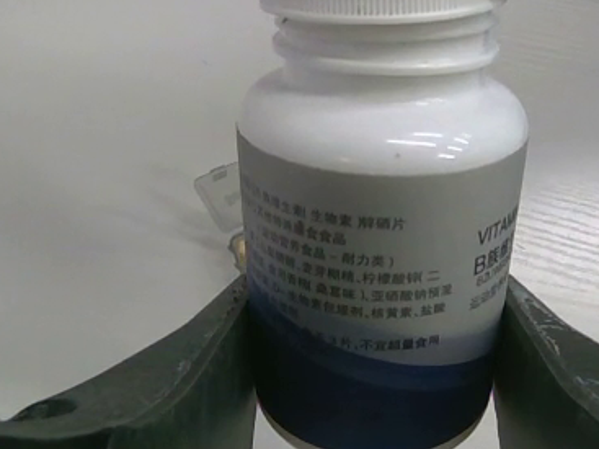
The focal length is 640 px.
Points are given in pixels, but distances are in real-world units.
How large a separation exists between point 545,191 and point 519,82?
7.0cm

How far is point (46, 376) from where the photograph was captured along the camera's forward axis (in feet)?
1.210

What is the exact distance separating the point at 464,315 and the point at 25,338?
327 millimetres

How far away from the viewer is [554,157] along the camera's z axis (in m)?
0.354

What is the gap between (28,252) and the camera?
1.277 feet

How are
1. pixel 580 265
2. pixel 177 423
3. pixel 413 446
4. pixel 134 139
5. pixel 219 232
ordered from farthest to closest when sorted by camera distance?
pixel 134 139 → pixel 219 232 → pixel 580 265 → pixel 413 446 → pixel 177 423

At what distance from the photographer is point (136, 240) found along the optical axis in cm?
38.1

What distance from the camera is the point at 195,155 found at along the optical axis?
389 mm

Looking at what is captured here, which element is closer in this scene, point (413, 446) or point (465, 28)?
point (465, 28)

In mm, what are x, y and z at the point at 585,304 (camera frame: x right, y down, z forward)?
(156, 44, 331)

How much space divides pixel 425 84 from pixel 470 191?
17 mm

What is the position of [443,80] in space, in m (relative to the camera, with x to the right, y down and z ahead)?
(0.021, -0.021, 0.093)

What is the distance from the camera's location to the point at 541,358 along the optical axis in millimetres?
90

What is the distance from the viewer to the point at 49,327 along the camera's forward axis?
37.6cm

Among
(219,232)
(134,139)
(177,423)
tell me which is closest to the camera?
(177,423)

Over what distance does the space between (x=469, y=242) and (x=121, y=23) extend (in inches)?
14.72

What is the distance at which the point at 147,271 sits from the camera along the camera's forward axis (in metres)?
0.375

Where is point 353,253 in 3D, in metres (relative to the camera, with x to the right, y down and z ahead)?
(0.008, 0.004, 0.097)

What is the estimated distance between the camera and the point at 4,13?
436mm

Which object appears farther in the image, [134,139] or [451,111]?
[134,139]

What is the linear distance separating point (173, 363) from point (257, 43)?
33.1 cm

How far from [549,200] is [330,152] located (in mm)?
291

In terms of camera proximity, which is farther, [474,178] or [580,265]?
[580,265]
